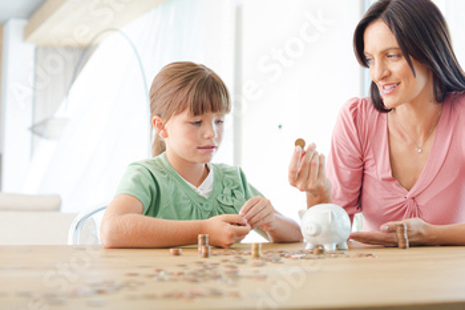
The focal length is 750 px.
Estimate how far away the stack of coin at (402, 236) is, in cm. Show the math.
Opposite edges: (400, 223), (404, 249)
Real span: about 4.9 cm
Span in pixels = sqrt((404 - 400)^2 + (249 - 223)^2) = 26 px
Depth = focal length * real span / span in pixels = 750 * 4.9 / 26 = 141.3 cm
